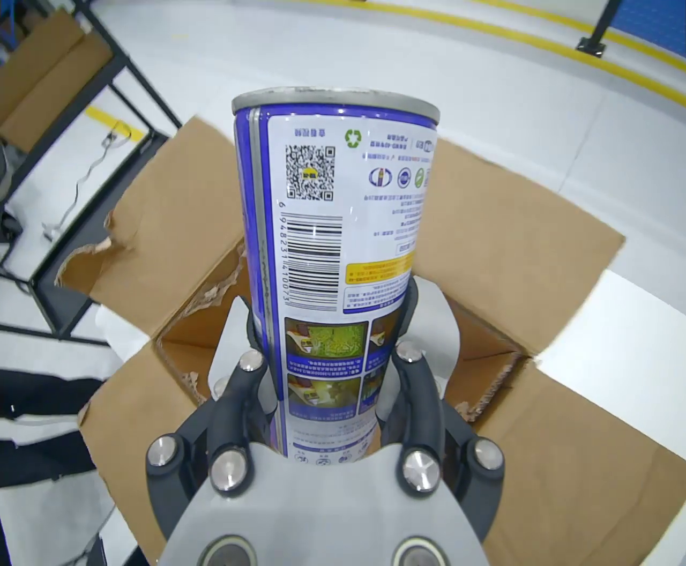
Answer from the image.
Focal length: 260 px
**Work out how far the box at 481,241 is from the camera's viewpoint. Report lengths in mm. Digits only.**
244

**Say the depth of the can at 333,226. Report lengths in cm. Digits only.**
7.1

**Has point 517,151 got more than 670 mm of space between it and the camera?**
yep

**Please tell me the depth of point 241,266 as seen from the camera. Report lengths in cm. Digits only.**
34.0

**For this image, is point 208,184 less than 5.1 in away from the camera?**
nope

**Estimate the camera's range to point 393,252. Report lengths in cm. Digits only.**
8.1

